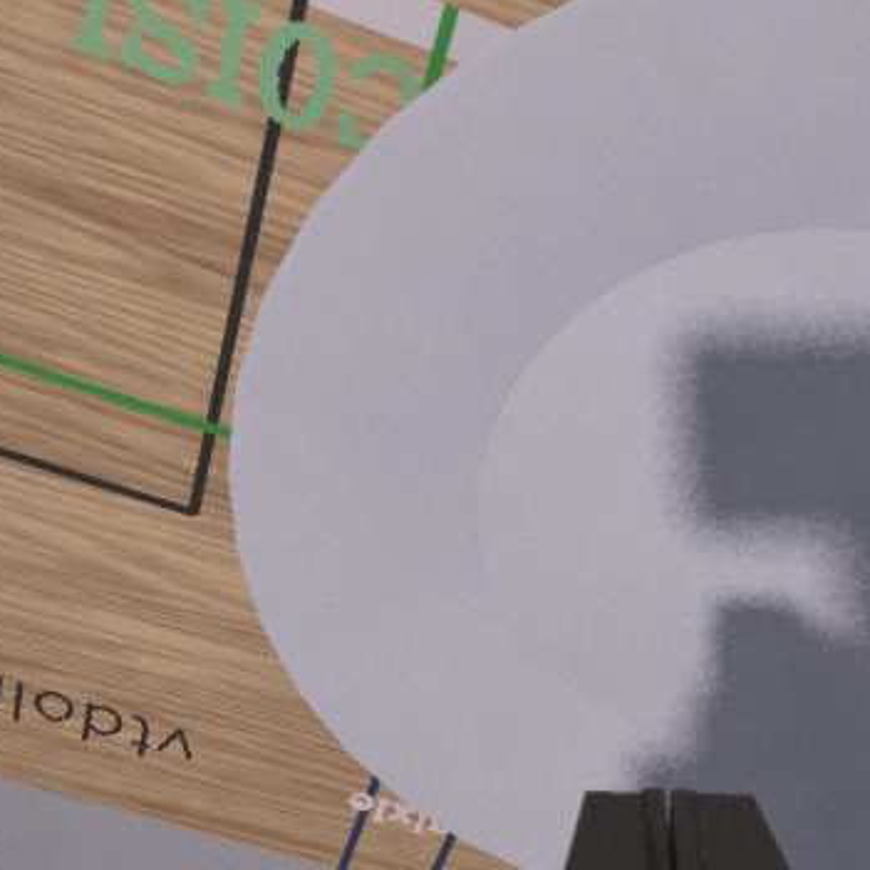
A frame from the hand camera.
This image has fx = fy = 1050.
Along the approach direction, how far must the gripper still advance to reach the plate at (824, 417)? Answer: Looks like 12.7 cm.
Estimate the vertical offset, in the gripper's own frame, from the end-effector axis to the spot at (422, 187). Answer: It's 3.6 cm up.
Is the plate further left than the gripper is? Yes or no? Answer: no
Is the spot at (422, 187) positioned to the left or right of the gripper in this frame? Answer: Pretty sure it's left.
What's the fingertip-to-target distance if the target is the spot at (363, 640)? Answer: 16.1 cm in a straight line.
